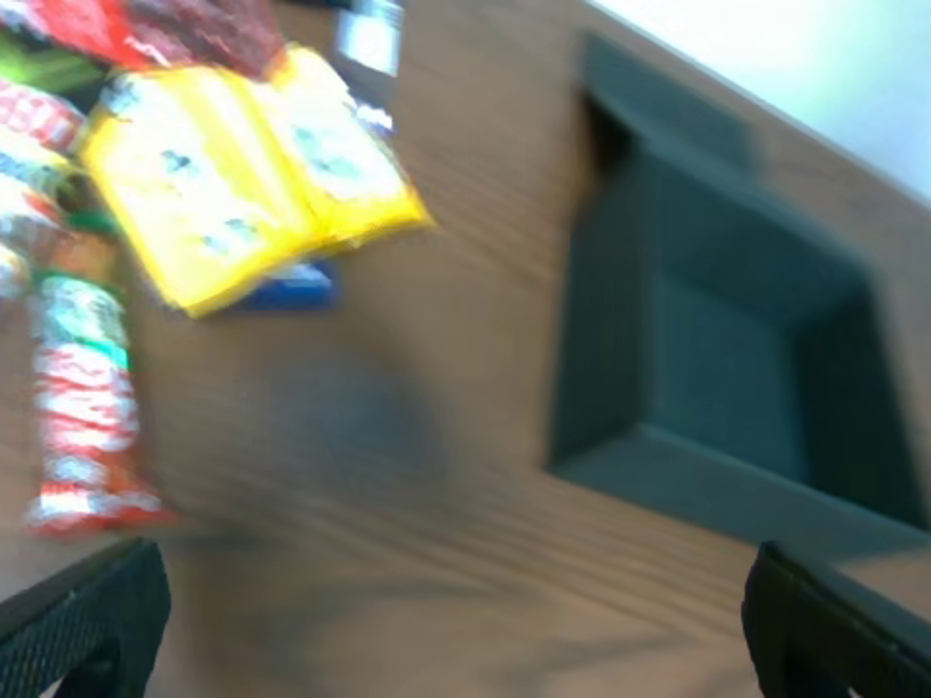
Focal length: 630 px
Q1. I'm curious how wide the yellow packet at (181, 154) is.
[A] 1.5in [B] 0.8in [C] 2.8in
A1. C

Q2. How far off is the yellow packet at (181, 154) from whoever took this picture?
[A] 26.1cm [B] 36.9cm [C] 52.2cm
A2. A

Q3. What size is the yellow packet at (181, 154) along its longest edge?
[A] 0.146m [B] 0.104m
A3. B

